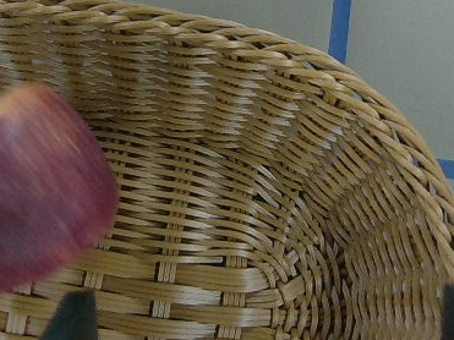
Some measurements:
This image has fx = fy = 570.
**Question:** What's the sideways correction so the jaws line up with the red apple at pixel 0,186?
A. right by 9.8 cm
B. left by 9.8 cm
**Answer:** B

